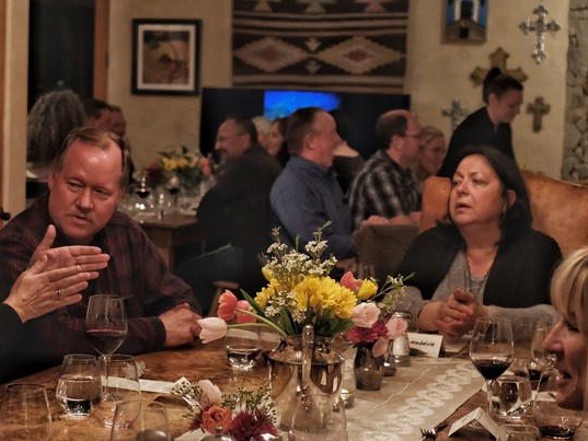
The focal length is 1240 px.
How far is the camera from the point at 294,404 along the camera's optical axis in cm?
242

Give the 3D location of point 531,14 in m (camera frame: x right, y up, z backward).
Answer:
(1.75, 1.52, -9.36)

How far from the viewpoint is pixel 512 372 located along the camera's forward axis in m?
2.95

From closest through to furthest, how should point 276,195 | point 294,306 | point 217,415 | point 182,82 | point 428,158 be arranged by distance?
point 217,415 < point 294,306 < point 276,195 < point 428,158 < point 182,82

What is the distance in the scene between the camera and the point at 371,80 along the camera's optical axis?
9.67 m

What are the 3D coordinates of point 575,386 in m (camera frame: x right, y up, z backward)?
(0.41, -0.25, -1.86)

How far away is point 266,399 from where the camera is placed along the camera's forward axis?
2.41 metres

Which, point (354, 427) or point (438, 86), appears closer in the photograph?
point (354, 427)

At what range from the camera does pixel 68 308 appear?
341 cm

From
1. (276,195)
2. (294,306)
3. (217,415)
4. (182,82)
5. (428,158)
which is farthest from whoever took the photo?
(182,82)

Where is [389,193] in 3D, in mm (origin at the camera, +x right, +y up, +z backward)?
(525, 150, -6927)

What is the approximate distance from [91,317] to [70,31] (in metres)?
7.72

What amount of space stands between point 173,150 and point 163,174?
1.79 metres

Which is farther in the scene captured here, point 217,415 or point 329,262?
point 329,262

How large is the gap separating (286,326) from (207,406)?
44 centimetres

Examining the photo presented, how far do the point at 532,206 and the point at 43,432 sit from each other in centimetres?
305

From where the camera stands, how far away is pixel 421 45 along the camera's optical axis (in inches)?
379

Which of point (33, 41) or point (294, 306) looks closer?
point (294, 306)

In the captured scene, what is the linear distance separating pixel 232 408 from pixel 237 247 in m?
4.37

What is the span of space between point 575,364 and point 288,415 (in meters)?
0.76

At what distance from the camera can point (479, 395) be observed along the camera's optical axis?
2.88m

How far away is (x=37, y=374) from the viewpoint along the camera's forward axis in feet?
9.59

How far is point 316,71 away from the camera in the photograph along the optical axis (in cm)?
982
